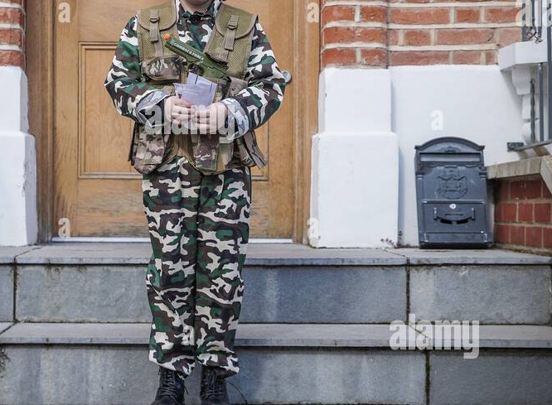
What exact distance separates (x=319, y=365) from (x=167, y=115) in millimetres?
1137

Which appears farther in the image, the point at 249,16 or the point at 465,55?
the point at 465,55

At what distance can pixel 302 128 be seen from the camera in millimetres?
4546

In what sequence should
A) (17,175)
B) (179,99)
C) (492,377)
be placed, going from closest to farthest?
1. (179,99)
2. (492,377)
3. (17,175)

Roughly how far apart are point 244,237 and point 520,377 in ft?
3.88

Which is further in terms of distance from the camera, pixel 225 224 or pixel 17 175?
pixel 17 175

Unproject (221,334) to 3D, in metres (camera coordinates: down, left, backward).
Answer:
(0.45, 0.19, -3.01)

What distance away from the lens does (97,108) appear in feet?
14.8

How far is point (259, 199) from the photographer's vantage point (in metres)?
4.64

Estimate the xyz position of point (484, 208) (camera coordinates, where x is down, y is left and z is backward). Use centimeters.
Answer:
(2, -97, -420)

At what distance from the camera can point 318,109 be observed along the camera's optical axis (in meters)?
4.46

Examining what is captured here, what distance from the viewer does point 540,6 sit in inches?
166

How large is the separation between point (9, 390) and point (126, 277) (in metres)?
0.66

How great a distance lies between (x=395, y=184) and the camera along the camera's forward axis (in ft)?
14.1

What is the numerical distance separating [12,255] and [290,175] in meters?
1.60

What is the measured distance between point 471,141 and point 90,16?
2.04 metres

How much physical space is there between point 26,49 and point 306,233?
1.73 meters

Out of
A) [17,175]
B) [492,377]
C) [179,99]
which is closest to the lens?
[179,99]

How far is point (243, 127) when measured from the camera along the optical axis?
9.48ft

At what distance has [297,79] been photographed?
14.9 ft

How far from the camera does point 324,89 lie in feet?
14.1

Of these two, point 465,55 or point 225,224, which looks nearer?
point 225,224

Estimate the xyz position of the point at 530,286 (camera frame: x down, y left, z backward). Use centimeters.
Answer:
(34, -105, -376)
